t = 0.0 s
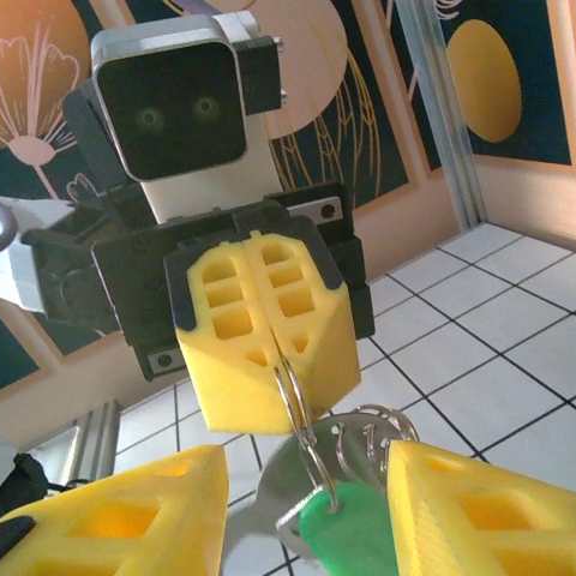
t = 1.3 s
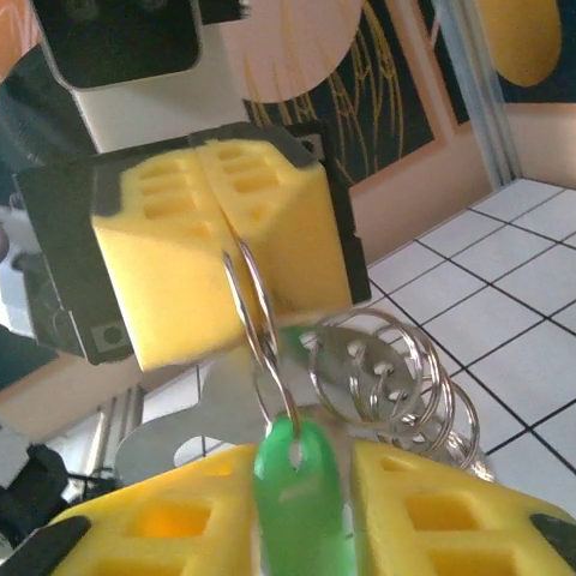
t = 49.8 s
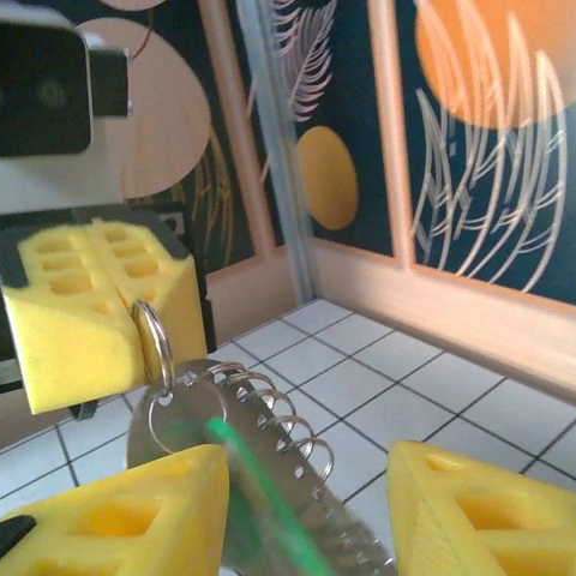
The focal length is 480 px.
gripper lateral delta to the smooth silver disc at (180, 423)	Left: 2.9 centimeters.
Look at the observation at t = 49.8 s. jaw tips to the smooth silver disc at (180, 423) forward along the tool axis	1.7 centimeters.
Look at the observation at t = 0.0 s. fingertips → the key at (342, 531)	4.4 centimeters.
